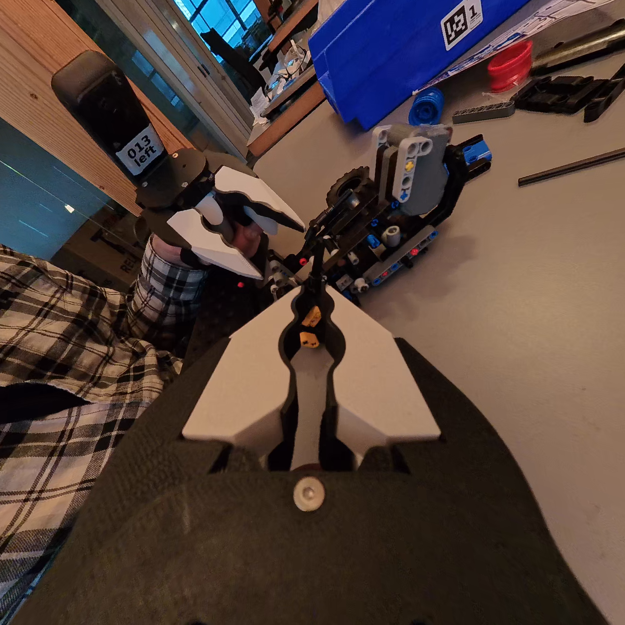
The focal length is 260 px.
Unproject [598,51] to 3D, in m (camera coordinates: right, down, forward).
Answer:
(0.207, -0.189, 0.190)

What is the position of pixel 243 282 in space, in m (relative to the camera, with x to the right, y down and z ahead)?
(-0.082, -0.036, 0.313)

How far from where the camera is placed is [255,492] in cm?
4.9

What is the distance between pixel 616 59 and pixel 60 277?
553mm

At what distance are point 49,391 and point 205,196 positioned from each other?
219 millimetres

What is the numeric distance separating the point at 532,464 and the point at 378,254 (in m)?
0.13

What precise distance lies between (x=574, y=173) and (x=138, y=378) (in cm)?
39.4

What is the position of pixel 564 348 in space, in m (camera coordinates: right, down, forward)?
(0.117, 0.017, 0.121)

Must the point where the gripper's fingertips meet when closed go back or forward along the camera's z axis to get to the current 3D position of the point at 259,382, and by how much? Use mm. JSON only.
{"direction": "back", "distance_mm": 75}

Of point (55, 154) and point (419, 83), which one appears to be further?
point (55, 154)

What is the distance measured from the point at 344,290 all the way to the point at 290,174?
0.35 metres

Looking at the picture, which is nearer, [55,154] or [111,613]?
[111,613]

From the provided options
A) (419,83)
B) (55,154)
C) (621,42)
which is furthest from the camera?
(55,154)

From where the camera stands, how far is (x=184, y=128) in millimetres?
3631

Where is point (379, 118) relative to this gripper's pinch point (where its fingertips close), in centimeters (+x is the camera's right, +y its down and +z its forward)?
(9.0, -24.7, 20.1)

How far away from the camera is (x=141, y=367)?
29.3 cm

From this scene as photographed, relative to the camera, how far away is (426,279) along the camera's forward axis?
0.607 feet

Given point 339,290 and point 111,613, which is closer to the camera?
point 111,613

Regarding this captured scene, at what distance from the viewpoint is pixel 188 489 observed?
5.0 centimetres

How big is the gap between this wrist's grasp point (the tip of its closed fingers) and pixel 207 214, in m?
0.17

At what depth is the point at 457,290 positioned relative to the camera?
167 mm

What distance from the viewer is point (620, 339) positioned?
0.11 meters

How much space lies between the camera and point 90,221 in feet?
8.42

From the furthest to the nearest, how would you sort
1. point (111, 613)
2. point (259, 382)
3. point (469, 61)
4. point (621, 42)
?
1. point (469, 61)
2. point (621, 42)
3. point (259, 382)
4. point (111, 613)

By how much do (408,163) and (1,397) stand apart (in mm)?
329

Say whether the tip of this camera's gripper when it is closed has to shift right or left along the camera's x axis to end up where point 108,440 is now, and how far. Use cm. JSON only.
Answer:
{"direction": "left", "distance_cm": 17.0}

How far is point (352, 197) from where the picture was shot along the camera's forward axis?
0.18 metres
